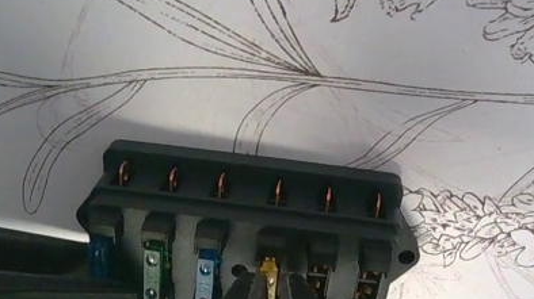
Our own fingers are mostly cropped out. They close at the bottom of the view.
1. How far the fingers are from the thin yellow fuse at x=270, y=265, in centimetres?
Something like 0.7 centimetres.
